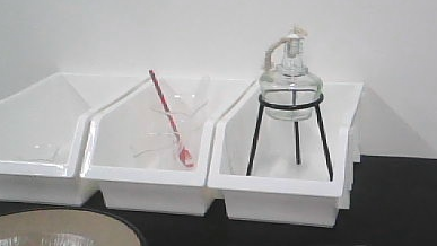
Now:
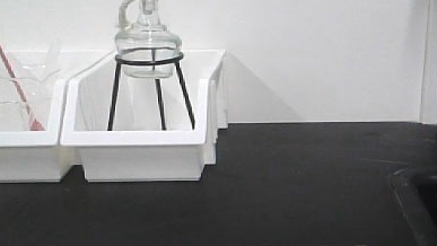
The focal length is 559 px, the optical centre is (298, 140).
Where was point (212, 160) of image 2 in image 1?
[347, 205]
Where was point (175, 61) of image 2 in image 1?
[315, 104]
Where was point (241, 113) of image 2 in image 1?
[374, 144]
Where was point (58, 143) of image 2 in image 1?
[205, 185]
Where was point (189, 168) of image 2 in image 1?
[324, 215]
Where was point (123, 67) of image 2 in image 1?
[266, 109]
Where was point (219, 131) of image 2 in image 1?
[353, 165]
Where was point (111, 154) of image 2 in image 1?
[252, 197]
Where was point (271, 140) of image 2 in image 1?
[406, 181]
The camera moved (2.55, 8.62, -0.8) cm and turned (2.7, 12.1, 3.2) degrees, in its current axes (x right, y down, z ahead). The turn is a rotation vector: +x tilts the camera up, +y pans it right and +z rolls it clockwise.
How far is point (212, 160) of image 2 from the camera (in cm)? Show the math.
In image 1: (347, 205)
Lens distortion: small
Corrected for the turn = (347, 205) rotated by (-2.7, -12.1, -3.2) degrees = (233, 233)
Shift in y = 233 - 160 = 73 px
Pixels from centre = 233 - 140 = 93 px
Depth = (focal length * move down - pixels from centre * move ahead) / shift = (559 * 8.62 - 93 * (-0.8)) / 73 = (4818.58 - (-74.4)) / 73 = 4892.98 / 73 = 67.0 cm
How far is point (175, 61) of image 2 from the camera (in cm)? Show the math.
In image 1: (315, 104)
Lens distortion: small
Corrected for the turn = (315, 104) rotated by (-2.7, -12.1, -3.2) degrees = (195, 133)
Shift in y = 133 - 61 = 72 px
Pixels from centre = 133 - 140 = -7 px
Depth = (focal length * move down - pixels from centre * move ahead) / shift = (559 * 8.62 - (-7) * (-0.8)) / 72 = (4818.58 - 5.6) / 72 = 4812.98 / 72 = 66.8 cm
